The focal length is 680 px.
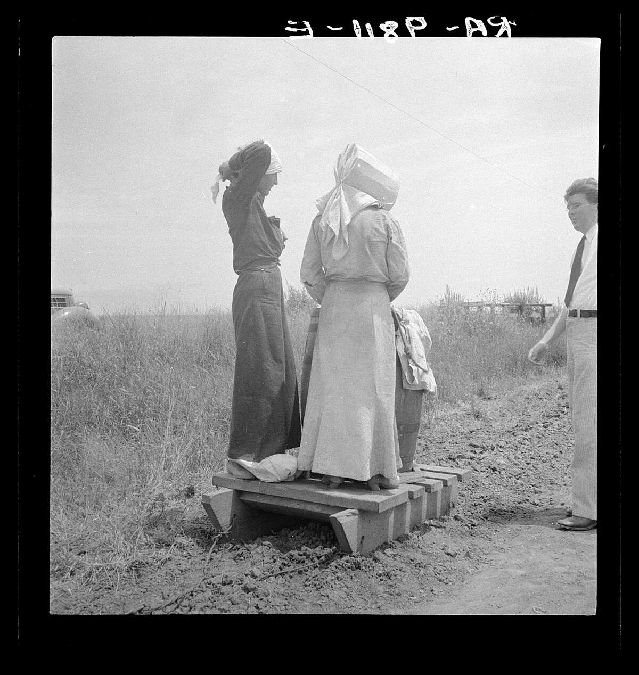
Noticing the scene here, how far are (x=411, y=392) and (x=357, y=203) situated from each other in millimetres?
1147

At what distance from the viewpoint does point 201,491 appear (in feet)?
14.9

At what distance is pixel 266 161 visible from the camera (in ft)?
12.2

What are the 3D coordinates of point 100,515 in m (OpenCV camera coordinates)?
(-1.26, 1.03, 3.94)

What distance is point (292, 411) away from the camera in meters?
4.00

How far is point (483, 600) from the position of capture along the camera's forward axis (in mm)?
3332

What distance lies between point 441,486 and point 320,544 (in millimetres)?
879

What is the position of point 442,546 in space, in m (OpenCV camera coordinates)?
(0.68, 1.16, 3.77)

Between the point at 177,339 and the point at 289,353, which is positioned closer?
the point at 289,353

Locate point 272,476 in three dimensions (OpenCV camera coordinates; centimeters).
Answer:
(-26, 77, 377)

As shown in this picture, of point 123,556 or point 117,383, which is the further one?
point 117,383

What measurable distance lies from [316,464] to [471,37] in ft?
7.83

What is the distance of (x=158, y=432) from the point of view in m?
4.93

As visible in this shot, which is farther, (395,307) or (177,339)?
(177,339)

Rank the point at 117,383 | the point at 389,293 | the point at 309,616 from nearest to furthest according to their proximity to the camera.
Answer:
the point at 309,616
the point at 389,293
the point at 117,383

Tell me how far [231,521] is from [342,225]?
177 cm

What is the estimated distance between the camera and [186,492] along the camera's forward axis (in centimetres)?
446

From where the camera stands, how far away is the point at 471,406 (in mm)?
5996

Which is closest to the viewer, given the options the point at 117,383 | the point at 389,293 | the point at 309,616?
the point at 309,616

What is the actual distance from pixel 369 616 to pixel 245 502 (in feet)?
3.22

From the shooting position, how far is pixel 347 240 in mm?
3725

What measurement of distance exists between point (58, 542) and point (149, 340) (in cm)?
179

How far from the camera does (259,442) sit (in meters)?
3.88
